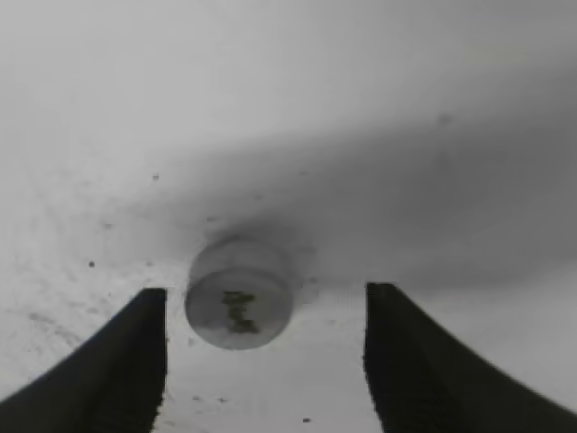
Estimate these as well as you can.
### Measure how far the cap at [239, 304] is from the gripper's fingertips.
0.4 in

